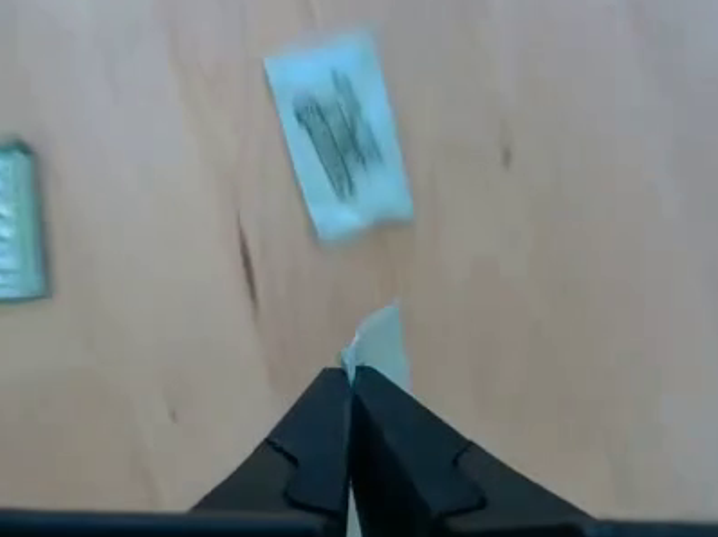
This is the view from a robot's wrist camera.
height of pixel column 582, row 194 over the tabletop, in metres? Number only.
0.000

